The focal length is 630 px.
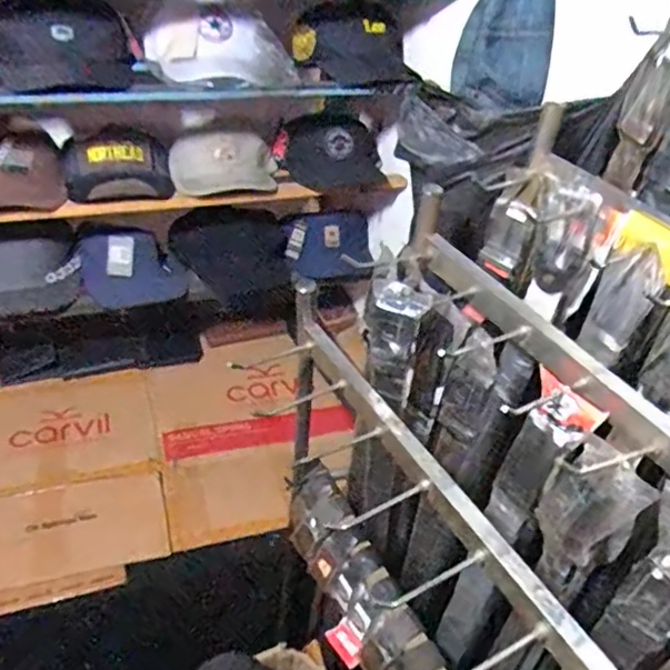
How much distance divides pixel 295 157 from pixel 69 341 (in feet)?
1.844

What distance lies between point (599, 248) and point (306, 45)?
66.0cm

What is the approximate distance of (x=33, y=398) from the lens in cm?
120.3

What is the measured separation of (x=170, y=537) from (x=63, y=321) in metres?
0.451

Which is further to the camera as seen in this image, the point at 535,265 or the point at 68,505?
the point at 68,505

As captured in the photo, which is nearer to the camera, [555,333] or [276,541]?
[555,333]

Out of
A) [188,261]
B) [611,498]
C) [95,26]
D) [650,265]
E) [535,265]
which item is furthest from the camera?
[188,261]

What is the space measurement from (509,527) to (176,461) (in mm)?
717

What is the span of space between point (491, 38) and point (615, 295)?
0.430 metres

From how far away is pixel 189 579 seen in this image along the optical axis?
1.026 metres

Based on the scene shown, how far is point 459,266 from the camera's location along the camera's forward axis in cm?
63.9

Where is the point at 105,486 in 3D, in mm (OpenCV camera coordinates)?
(-398, 261, 1085)

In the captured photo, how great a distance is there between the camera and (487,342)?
0.547 m

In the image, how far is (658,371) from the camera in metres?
0.553

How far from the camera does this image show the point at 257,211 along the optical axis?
1.266 meters

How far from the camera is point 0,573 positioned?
3.118 feet

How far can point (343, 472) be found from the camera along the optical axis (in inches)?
35.17

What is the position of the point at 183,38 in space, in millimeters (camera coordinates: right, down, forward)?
(-226, -444, 931)

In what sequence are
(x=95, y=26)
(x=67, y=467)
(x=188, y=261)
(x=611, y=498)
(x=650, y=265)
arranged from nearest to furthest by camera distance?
(x=611, y=498)
(x=650, y=265)
(x=95, y=26)
(x=67, y=467)
(x=188, y=261)

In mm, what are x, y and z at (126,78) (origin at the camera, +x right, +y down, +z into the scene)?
(-338, -415, 1007)

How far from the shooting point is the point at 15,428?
3.761 ft

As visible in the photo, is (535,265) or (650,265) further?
(535,265)

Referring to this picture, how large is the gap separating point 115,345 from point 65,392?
5.16 inches
